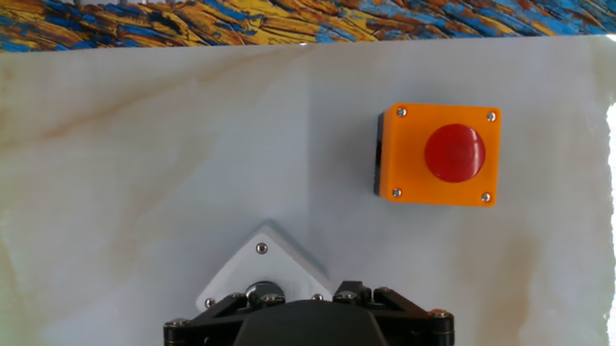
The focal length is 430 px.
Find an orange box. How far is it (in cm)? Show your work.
Location: (411, 182)
Endpoints: (435, 204), (440, 105)
Apparent size = √((440 - 435)² + (204 - 105)²) = 99 px
True size ≈ 7.1 cm
Distance from the camera = focal length × true size / apparent size = 430 × 7.1 / 99 = 30.8 cm
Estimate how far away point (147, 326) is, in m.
0.376
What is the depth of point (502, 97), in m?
0.378
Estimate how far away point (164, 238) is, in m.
0.374
